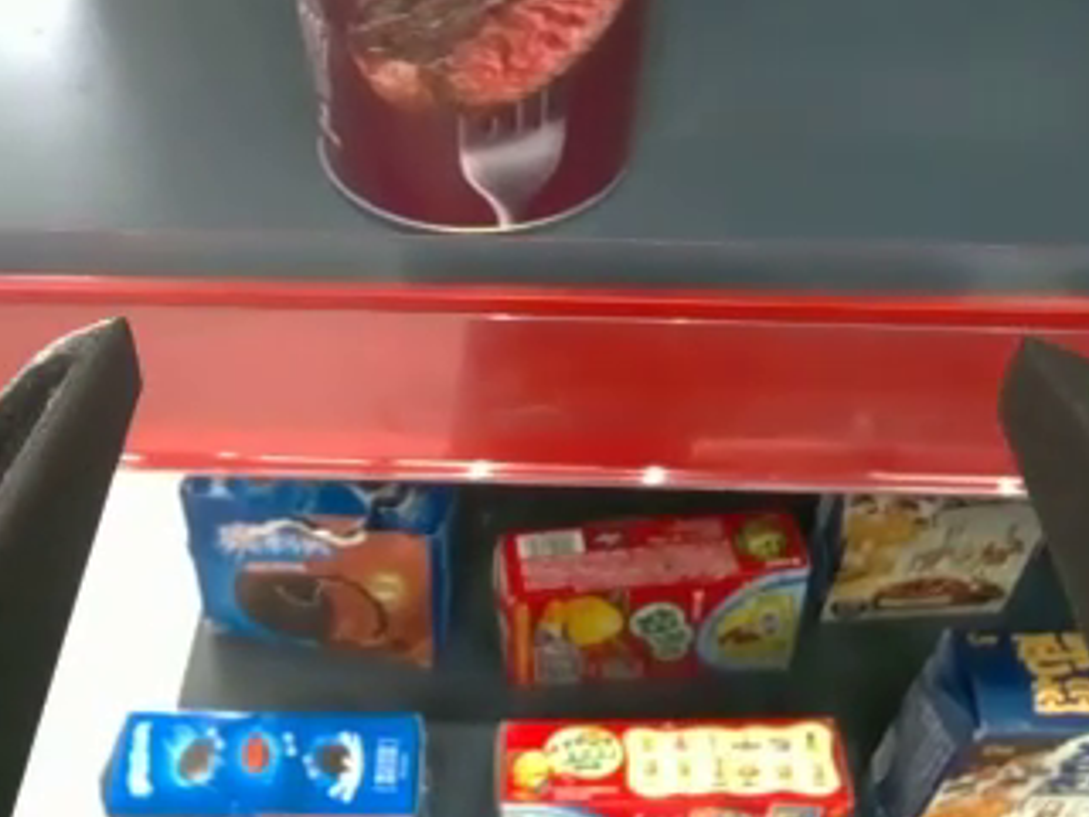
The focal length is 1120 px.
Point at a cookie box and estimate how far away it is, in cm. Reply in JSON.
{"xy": [641, 798], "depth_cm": 42.4}
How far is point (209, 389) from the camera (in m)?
0.20
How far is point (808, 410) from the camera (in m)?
0.19
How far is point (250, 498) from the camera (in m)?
0.49
